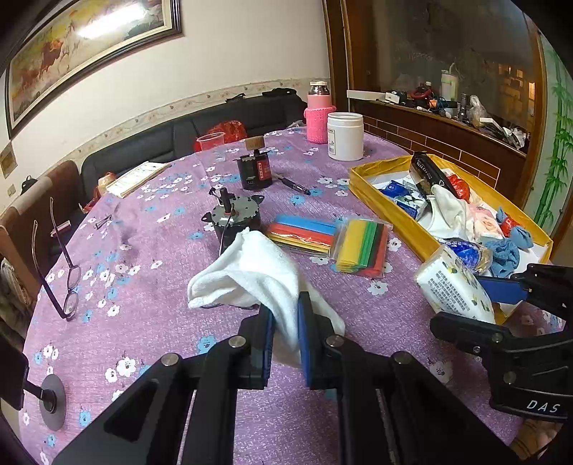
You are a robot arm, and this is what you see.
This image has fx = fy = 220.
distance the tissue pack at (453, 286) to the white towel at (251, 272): 11.5 cm.
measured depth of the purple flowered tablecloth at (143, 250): 28.8 cm.
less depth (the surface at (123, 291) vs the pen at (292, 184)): The surface at (123, 291).
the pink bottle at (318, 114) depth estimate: 52.6 cm.
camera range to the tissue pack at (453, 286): 9.5 cm.
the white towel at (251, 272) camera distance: 11.9 cm.
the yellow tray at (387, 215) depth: 27.0 cm.
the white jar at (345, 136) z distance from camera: 43.1 cm.
